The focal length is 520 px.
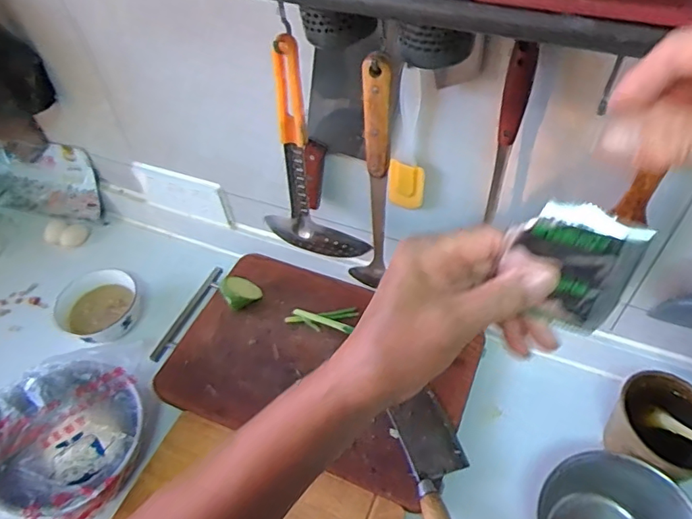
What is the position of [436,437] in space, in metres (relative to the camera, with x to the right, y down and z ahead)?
(0.123, 0.242, 0.707)

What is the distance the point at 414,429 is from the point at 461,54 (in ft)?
1.614

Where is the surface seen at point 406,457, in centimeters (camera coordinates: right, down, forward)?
(8.1, 26.3, 69.1)

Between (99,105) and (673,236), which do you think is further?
(99,105)

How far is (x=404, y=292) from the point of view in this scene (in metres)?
0.288

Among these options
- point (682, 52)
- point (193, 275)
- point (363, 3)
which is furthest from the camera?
point (193, 275)

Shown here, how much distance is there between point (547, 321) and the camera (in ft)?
0.990

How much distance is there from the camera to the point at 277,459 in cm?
31.6

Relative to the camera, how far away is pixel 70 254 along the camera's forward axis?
98.8 centimetres

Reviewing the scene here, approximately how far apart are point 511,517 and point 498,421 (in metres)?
0.124

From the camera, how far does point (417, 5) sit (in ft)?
1.234

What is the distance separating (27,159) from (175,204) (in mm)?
326

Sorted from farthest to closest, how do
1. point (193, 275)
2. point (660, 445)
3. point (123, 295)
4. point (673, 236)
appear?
point (193, 275), point (123, 295), point (660, 445), point (673, 236)

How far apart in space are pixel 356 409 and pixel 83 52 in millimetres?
743

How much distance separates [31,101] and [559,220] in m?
0.827

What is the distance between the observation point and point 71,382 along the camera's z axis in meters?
0.694

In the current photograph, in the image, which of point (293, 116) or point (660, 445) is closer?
point (293, 116)

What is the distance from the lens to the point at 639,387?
2.233 ft

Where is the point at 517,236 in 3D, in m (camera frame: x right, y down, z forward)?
(0.093, -0.012, 0.284)

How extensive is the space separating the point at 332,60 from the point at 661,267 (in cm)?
49.0

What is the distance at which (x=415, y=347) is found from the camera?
28.0 centimetres

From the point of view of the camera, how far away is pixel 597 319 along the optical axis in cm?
29.3

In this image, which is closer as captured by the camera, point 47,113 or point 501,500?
point 501,500
